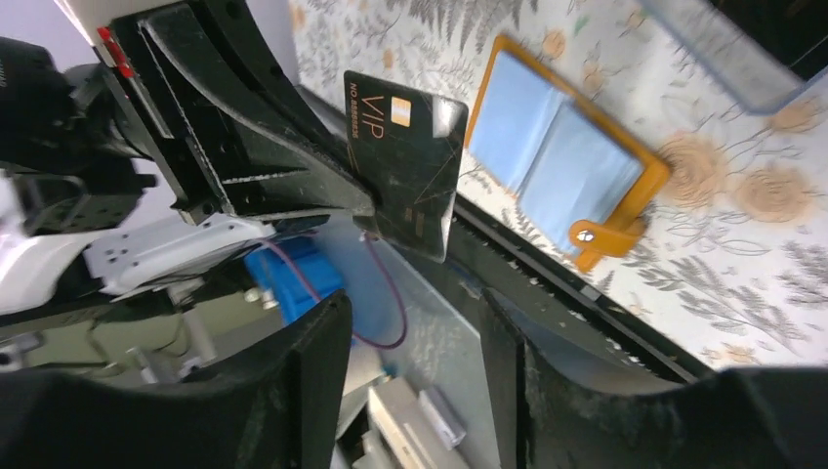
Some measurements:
[request] tcp to the black VIP card @ (406, 122) along the approach axis, how far
No need to be exact. Reply in plain English.
[reply] The black VIP card @ (406, 122) is 58 mm ahead.
[request] side-to-side offset of the black VIP card @ (406, 122) from fingertips
No need to be exact. Reply in plain English.
[reply] Around 4 mm left.
[request] The orange card holder @ (610, 238): left or right of the hand? Reply in plain English.
[reply] Right, no doubt.
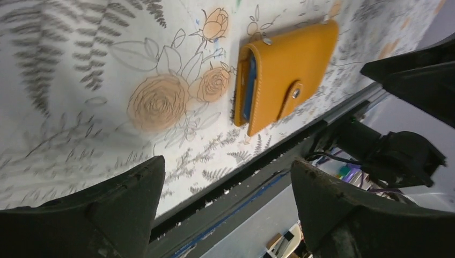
[request] tcp to the card holder @ (293, 55) along the approach axis, how far
No need to be exact. Reply in plain English.
[reply] The card holder @ (293, 55) is 73 mm ahead.
[request] side-to-side offset of the card holder @ (293, 55) from fingertips
No need to be exact. Reply in plain English.
[reply] Around 51 mm right.
